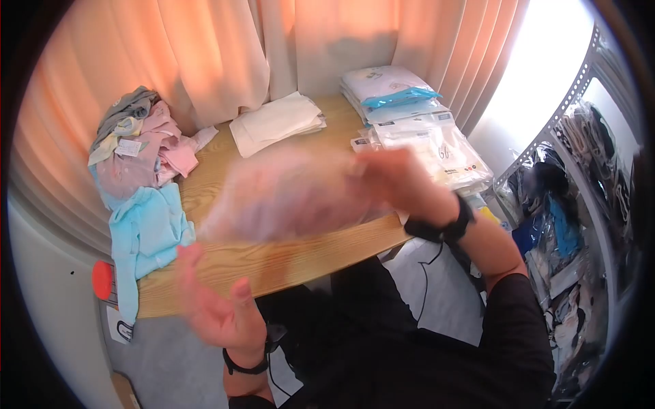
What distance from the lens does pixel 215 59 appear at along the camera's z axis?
400 mm

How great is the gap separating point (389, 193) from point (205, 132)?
2.256ft

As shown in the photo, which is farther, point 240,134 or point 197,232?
point 240,134

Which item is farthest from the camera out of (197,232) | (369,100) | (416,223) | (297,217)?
(369,100)

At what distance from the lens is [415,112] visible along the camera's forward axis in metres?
0.58

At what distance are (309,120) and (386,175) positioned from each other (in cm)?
45.2

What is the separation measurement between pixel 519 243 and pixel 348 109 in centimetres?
91.7

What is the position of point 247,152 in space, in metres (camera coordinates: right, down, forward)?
(-0.241, -0.131, 0.567)

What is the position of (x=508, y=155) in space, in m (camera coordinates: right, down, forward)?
(1.553, -0.364, 1.301)

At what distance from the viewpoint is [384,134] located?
55.5 centimetres

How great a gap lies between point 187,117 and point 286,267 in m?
0.61

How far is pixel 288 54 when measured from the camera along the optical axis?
529 mm

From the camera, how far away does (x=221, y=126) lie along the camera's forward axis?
649mm

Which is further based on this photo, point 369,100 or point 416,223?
point 369,100

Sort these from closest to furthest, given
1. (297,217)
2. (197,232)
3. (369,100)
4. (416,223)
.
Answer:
1. (297,217)
2. (416,223)
3. (197,232)
4. (369,100)

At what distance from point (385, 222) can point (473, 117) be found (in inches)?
37.12

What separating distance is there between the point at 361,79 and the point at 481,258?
65.0cm

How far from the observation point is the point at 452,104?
766 mm

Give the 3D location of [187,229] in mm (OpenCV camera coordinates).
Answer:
(-353, 79, 423)

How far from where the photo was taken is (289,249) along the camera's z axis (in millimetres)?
447

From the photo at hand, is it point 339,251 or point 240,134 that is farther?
point 240,134

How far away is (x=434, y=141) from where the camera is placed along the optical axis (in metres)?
0.57

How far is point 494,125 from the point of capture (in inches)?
45.51
